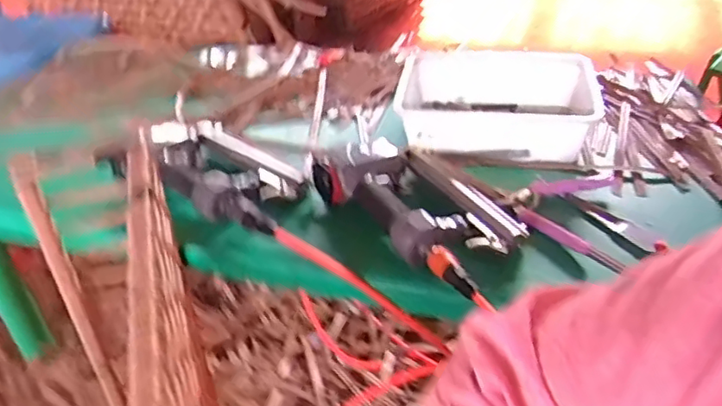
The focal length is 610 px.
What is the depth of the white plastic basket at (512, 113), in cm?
87.8
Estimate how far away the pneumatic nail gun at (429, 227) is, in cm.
72.4
